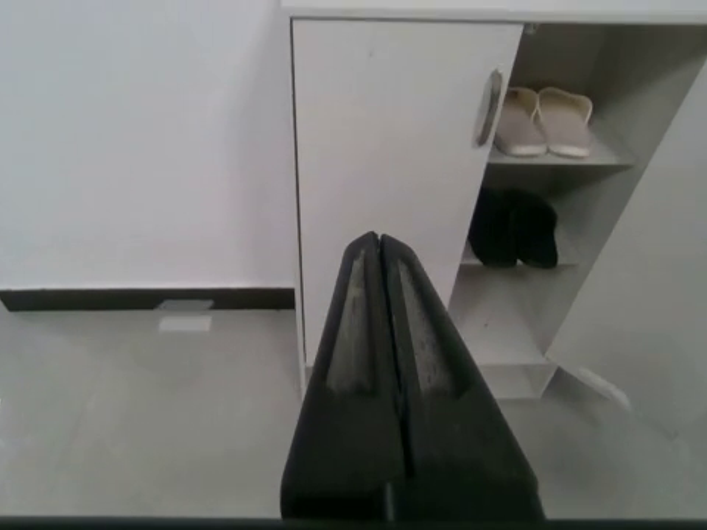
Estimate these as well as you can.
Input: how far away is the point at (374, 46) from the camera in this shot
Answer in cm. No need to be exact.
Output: 49
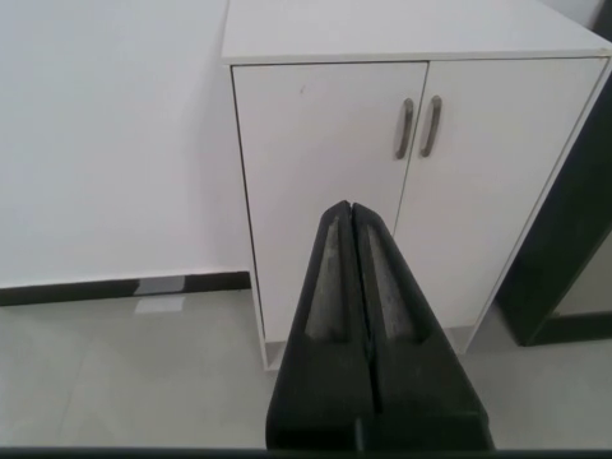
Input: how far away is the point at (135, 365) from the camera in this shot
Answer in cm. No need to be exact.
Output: 98
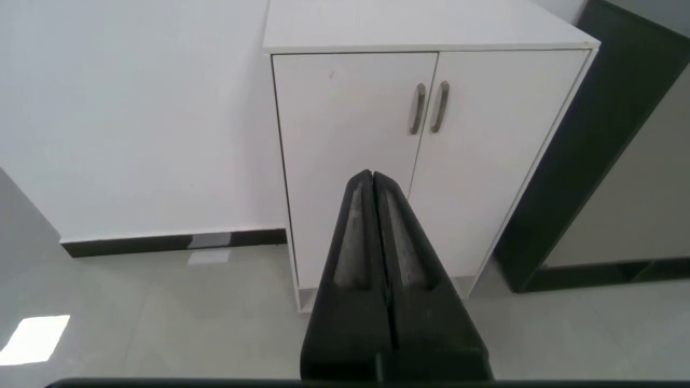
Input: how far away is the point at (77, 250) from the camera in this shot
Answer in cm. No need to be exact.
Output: 105
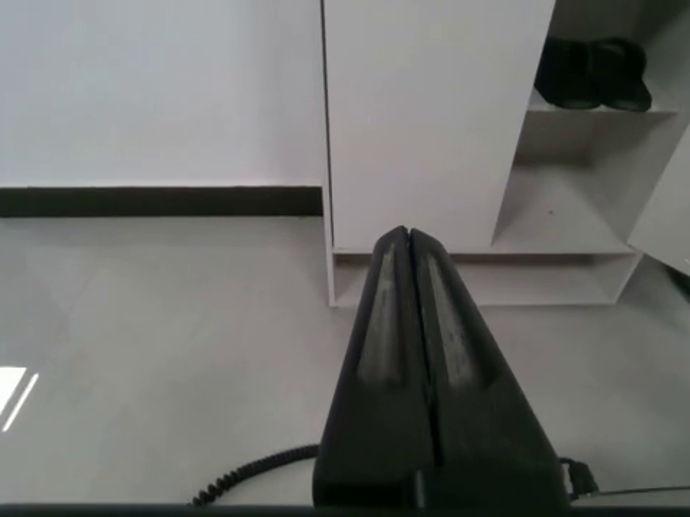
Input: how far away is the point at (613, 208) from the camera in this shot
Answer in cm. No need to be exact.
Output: 76
